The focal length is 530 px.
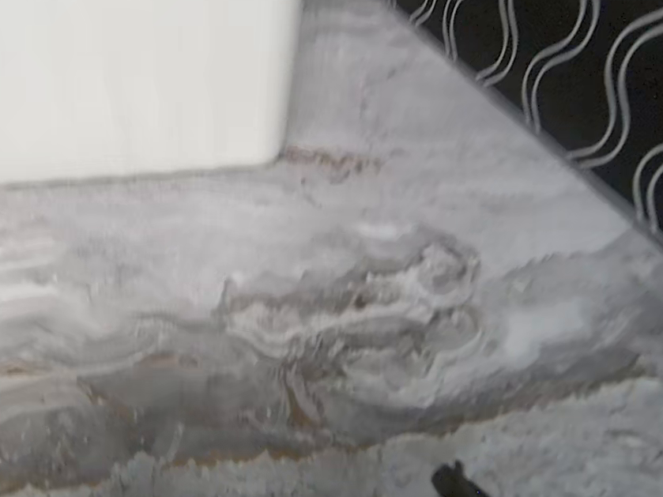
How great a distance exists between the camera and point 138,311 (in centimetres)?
20.1

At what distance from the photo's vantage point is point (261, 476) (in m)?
0.173

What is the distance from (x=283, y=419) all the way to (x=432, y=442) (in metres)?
0.047

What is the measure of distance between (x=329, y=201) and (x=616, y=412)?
0.121 m

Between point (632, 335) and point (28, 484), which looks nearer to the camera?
point (28, 484)

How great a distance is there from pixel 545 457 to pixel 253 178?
0.148 meters

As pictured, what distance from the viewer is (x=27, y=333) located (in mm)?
187

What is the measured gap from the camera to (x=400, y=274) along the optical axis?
0.756 feet

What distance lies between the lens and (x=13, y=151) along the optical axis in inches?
7.93

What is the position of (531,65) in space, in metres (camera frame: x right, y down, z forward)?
(0.100, -0.092, 0.320)

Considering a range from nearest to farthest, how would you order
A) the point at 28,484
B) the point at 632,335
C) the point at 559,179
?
the point at 28,484, the point at 632,335, the point at 559,179

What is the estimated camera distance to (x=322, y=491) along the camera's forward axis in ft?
0.571

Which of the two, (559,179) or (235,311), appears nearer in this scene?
(235,311)

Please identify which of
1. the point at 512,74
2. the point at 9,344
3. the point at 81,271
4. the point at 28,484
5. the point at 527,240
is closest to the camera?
the point at 28,484

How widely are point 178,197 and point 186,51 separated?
74 mm

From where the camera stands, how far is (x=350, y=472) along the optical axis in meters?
0.179

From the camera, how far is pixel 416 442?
0.620 feet

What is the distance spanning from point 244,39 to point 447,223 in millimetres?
116

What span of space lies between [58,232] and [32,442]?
9.0cm

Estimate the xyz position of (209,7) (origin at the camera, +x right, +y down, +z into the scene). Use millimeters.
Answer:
(-42, -78, 175)

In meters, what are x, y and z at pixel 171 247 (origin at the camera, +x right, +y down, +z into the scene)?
(-0.070, 0.000, 0.222)

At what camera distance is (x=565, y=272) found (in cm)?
24.3

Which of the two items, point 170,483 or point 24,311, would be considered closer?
point 170,483
